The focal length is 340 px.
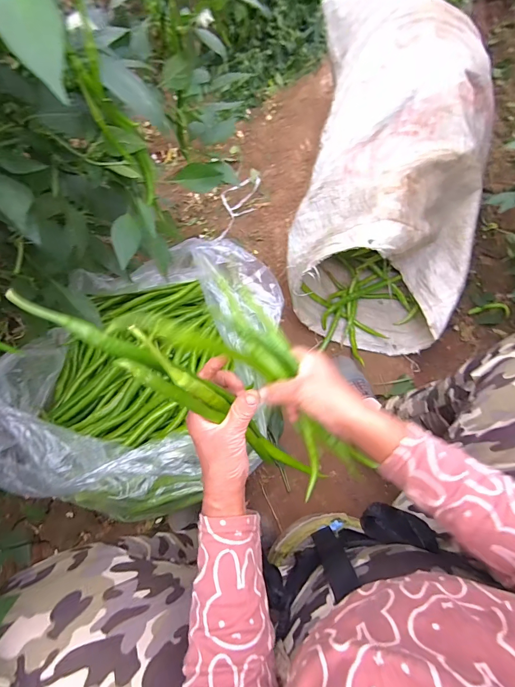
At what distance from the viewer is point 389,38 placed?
0.763 m

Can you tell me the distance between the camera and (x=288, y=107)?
124.8cm

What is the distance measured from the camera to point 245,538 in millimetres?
340

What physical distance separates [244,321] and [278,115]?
1.027 meters

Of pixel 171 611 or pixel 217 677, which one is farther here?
pixel 171 611

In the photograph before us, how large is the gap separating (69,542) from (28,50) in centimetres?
90.8

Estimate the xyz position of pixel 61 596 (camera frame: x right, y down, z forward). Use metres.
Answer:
(-0.204, 0.263, 0.357)

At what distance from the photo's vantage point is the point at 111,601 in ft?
1.196

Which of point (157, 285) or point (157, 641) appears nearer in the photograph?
point (157, 641)

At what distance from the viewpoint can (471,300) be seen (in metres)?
0.958

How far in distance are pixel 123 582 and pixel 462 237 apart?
899 millimetres

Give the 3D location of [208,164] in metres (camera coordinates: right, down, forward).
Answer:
(-0.059, -0.218, 0.417)

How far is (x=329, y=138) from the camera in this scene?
2.645 feet

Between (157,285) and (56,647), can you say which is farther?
(157,285)

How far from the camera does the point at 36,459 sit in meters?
0.470

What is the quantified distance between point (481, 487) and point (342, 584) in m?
0.180

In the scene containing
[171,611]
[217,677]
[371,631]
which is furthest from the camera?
[171,611]

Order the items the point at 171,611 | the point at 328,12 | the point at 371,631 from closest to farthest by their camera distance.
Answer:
the point at 371,631
the point at 171,611
the point at 328,12

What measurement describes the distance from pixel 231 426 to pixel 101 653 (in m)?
0.259

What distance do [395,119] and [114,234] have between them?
2.196 ft

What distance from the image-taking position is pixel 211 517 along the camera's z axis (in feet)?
1.084

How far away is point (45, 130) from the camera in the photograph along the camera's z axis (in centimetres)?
30.7

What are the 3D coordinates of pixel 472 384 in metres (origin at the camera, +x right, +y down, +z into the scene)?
(0.272, 0.052, 0.436)
